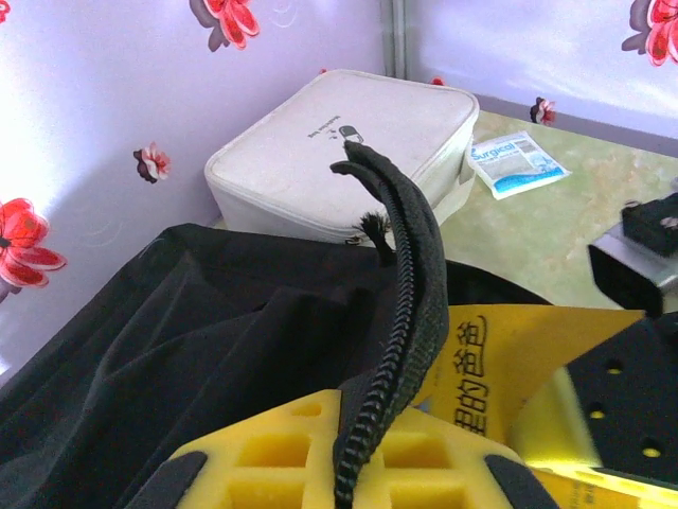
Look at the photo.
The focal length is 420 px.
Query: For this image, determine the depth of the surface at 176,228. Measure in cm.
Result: I'd say 38.3 centimetres.
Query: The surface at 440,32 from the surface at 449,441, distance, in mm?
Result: approx 691 millimetres
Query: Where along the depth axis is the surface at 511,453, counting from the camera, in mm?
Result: The surface at 511,453 sits about 64 millimetres away.
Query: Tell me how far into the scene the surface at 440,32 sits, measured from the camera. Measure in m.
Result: 0.634 metres.
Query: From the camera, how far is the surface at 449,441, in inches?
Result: I'd say 2.7 inches.
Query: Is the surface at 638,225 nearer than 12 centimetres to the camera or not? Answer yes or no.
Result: no
